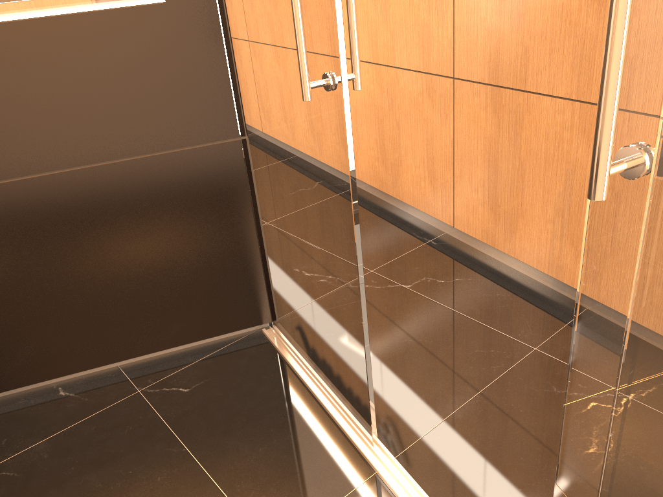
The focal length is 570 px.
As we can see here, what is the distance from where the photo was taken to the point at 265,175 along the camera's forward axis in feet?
6.99

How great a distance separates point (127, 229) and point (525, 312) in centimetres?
178

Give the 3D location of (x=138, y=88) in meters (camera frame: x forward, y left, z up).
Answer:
(2.08, 0.70, 0.58)

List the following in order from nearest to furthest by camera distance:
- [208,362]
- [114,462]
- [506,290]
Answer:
[114,462] < [208,362] < [506,290]

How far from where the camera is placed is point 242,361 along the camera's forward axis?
2.51 m

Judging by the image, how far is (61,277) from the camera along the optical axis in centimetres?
228

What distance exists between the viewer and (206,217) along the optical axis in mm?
2361

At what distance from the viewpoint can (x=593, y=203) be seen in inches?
33.9

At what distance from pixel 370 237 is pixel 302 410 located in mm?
1484

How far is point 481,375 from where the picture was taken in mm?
2286

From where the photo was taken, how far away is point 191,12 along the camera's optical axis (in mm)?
2034

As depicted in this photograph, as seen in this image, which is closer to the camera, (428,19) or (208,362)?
(208,362)

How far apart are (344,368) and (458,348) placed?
668 millimetres

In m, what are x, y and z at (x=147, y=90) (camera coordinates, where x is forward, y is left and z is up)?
(2.09, 0.67, 0.58)

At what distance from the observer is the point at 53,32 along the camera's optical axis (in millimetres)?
1928

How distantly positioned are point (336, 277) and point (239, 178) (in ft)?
2.45

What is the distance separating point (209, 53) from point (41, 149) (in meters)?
0.70

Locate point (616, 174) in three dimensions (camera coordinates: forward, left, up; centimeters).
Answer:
(77, -38, 10)

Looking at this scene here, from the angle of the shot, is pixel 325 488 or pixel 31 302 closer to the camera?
pixel 325 488

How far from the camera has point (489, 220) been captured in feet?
9.73

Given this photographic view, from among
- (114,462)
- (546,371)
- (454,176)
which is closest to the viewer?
(114,462)

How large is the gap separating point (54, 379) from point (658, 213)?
2.48 meters

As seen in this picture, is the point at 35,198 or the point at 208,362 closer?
the point at 35,198
